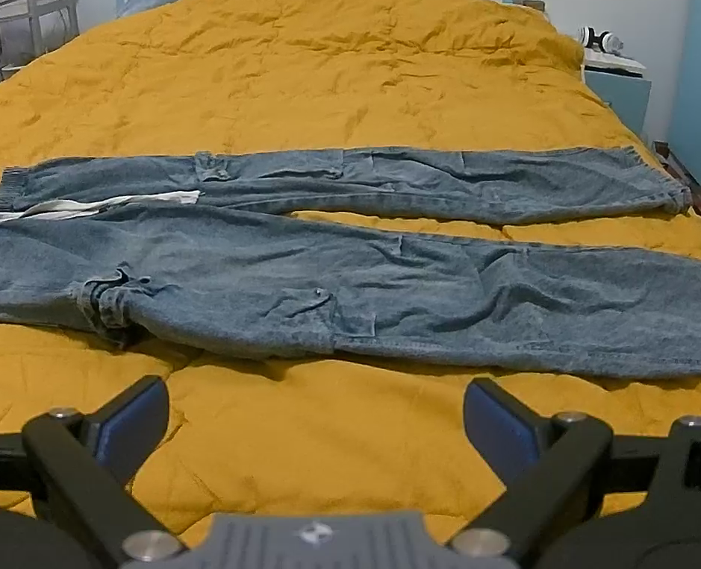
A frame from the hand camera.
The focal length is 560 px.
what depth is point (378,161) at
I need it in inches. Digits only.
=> 31.4
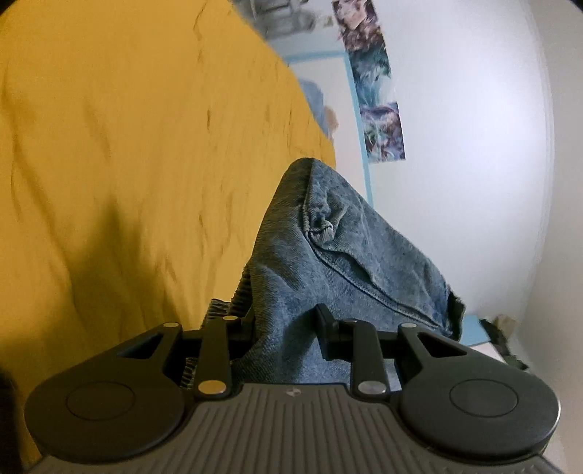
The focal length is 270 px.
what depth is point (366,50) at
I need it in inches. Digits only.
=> 60.4
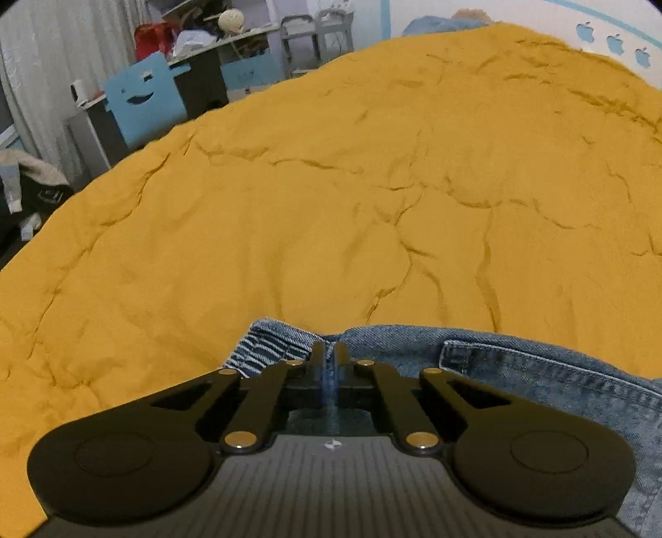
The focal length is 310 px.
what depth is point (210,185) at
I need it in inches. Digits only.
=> 13.8
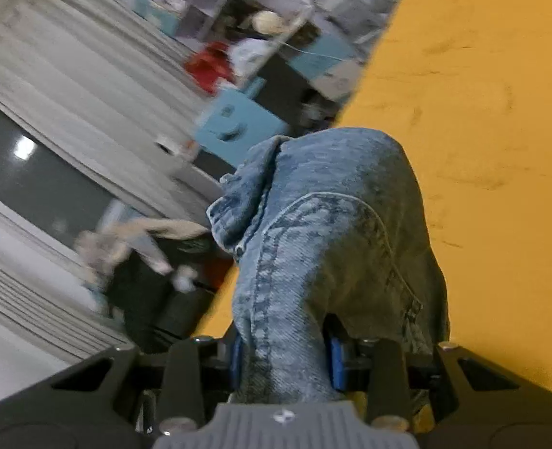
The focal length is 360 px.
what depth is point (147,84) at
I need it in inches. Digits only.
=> 106.1
